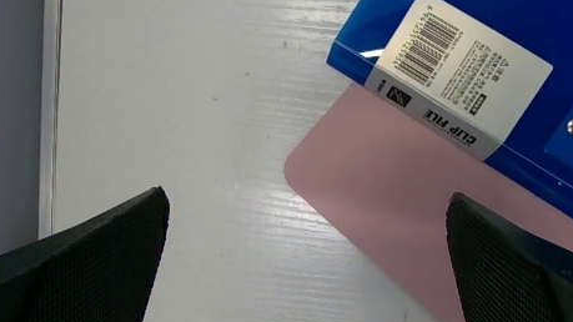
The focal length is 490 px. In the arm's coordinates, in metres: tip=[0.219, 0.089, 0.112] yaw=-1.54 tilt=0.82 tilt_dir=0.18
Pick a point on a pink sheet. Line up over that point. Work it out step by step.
Pink sheet: at (381, 176)
Where the gripper would land: (343, 162)
Error right in the image ≈ 0.019 m
Error up in the image ≈ -0.008 m
Image right, in the arm's axes = (cos(yaw), sin(yaw)) = (cos(-1.54), sin(-1.54)) = (0.031, -1.000)
Image up, in the arm's axes = (-sin(yaw), cos(yaw)) = (1.000, 0.031)
Move = error right · image right + error up · image up = 0.019 · (0.031, -1.000) + (-0.008) · (1.000, 0.031) = (-0.007, -0.019) m
New position = tip + move = (0.219, 0.089) + (-0.007, -0.019) = (0.212, 0.070) m
Length of the move = √((-0.007)² + (-0.019)²) = 0.02025 m
Lined up before moving (within 0.02 m)? 0.02025 ≥ 0.02, so no
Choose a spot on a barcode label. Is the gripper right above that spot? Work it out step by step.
Barcode label: at (420, 58)
Where the gripper would land: (343, 162)
Error right in the image ≈ 0.037 m
Error up in the image ≈ 0.052 m
Image right, in the arm's axes = (cos(yaw), sin(yaw)) = (cos(-1.54), sin(-1.54)) = (0.031, -1.000)
Image up, in the arm's axes = (-sin(yaw), cos(yaw)) = (1.000, 0.031)
Move = error right · image right + error up · image up = 0.037 · (0.031, -1.000) + 0.052 · (1.000, 0.031) = (0.053, -0.035) m
New position = tip + move = (0.219, 0.089) + (0.053, -0.035) = (0.272, 0.054) m
Length of the move = √(0.053² + (-0.035)²) = 0.064 m
Lined up (within 0.02 m)? 0.064 ≥ 0.02, so no
